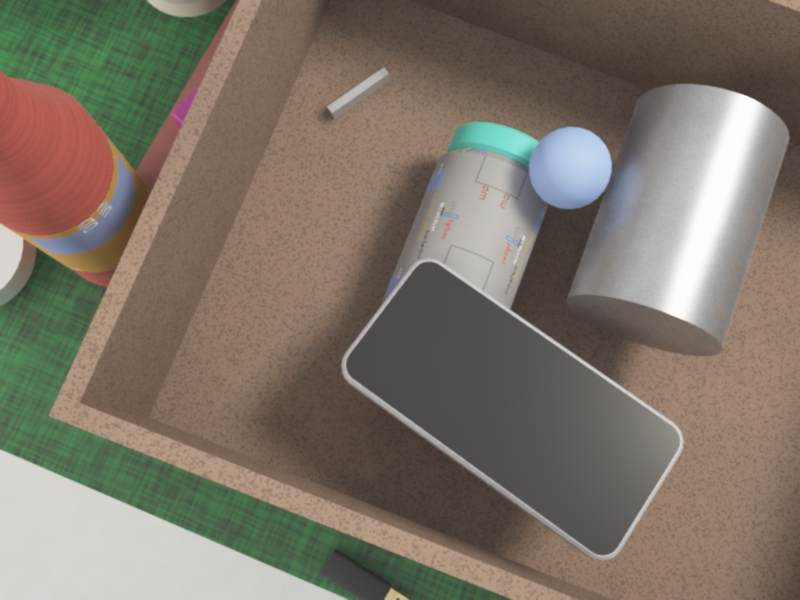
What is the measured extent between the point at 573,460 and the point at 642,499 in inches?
1.38

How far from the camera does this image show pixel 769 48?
44.3 centimetres

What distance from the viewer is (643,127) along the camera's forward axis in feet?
1.42

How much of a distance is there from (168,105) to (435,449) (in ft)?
0.82

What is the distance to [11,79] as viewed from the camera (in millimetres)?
332

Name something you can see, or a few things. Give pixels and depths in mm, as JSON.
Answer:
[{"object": "mug", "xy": [680, 219], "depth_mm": 405}, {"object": "phone", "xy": [514, 408], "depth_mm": 410}]

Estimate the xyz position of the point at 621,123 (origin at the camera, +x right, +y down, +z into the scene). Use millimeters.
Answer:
(130, -103, 520)

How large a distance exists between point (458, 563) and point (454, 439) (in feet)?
0.21

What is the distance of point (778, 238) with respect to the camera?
51.0 cm

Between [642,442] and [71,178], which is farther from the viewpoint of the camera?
[642,442]

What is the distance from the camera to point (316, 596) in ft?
4.37

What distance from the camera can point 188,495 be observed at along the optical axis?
477 millimetres

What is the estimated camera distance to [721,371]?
49.5 centimetres

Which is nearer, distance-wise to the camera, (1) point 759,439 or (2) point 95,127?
(2) point 95,127

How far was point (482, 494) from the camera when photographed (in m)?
0.48

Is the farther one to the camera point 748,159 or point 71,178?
point 748,159

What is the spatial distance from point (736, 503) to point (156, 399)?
320 mm

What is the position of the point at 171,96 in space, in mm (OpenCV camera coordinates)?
(-133, -119, 517)
